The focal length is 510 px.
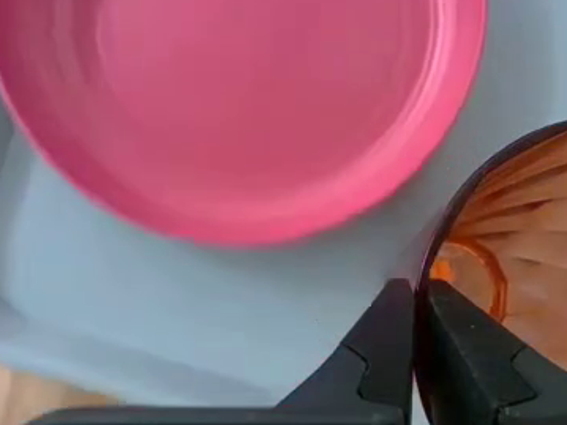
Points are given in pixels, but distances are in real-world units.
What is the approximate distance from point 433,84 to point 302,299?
0.129 m

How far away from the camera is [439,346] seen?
8.0 cm

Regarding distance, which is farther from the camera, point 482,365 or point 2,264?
point 2,264

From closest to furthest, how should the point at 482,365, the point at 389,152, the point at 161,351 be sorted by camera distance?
1. the point at 482,365
2. the point at 389,152
3. the point at 161,351

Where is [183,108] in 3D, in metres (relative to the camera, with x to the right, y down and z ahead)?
(-0.046, -0.050, 0.259)

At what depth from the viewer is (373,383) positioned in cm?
6.2

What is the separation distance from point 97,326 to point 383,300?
0.226 metres

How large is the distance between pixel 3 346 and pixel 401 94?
0.757 ft

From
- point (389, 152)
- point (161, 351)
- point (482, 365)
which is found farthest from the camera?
point (161, 351)

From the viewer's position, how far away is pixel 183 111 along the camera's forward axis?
10.18 inches

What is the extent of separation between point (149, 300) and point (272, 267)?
6.6cm

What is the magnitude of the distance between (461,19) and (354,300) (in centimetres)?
15.1

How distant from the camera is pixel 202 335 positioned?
0.277 metres

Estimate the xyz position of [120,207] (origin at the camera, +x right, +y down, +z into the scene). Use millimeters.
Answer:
(-71, -2, 243)

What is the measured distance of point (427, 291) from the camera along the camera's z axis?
0.309 feet

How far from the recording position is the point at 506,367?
0.063m

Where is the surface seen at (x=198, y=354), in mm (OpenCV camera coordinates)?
(-43, 74, 277)

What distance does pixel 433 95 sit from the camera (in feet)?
0.782

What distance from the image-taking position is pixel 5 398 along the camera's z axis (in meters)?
0.275

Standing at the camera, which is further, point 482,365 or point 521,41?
point 521,41

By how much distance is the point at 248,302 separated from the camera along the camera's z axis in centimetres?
27.6

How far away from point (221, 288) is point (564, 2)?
0.824 ft

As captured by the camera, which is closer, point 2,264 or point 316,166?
point 316,166
